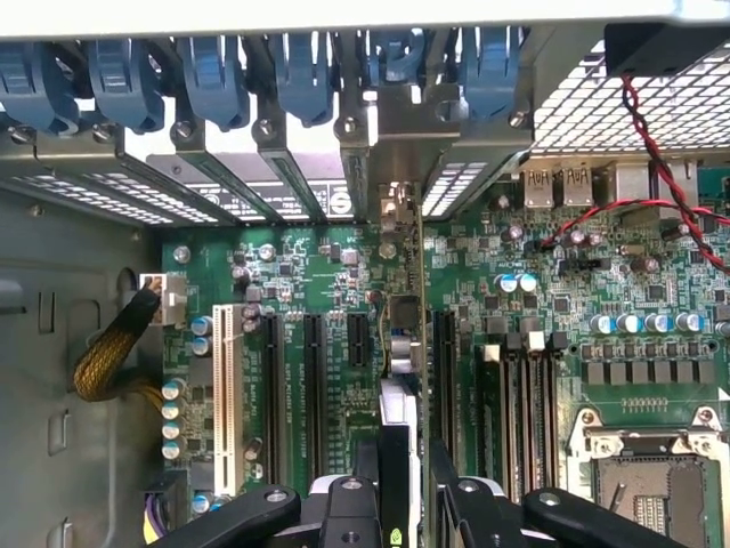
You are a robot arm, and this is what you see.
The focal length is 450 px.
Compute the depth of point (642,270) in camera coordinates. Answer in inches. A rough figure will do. 8 inches
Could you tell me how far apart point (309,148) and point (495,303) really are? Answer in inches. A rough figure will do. 5 inches
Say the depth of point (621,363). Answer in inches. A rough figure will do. 8 inches
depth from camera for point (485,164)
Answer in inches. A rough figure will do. 5 inches
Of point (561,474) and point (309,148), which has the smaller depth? Point (309,148)
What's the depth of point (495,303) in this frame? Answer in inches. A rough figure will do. 9 inches
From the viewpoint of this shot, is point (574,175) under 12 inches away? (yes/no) Yes
